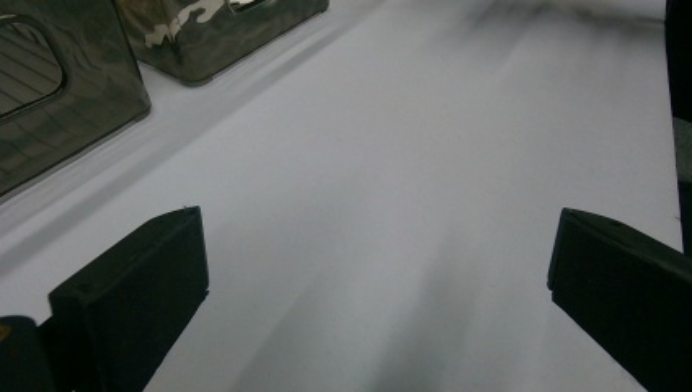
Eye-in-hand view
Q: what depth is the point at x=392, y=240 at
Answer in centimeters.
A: 15.6 centimeters.
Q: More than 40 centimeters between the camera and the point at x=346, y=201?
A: No.
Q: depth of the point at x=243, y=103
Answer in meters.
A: 0.202 meters.
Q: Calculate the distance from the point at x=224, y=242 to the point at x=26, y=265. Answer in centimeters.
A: 7.0 centimeters.
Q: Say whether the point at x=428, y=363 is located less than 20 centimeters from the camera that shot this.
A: Yes.
